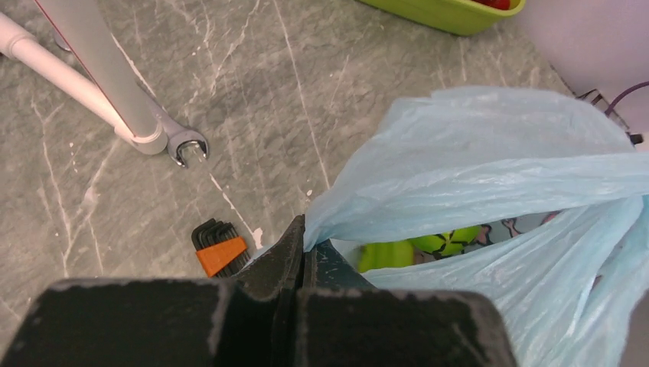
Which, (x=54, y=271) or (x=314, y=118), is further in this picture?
(x=314, y=118)

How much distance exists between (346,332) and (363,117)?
441 mm

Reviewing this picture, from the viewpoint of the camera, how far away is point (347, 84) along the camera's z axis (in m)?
0.463

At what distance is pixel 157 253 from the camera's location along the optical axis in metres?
0.345

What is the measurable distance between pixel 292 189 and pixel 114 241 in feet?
0.646

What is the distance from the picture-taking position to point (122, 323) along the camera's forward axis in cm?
3.1

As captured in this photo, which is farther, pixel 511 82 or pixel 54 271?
pixel 511 82

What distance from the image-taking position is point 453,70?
523 mm

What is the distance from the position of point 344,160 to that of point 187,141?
7.56 inches

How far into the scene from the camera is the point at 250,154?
39.9cm

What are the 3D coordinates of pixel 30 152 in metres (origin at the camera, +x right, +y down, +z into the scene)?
(-0.303, -0.034, 0.337)

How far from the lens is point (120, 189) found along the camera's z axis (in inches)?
13.80

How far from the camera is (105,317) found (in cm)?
3.2

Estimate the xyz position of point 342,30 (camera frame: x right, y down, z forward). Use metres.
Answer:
(0.028, -0.229, 0.485)

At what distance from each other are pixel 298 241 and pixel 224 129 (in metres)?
0.320

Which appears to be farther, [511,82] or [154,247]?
[511,82]

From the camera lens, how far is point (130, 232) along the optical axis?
0.343 m
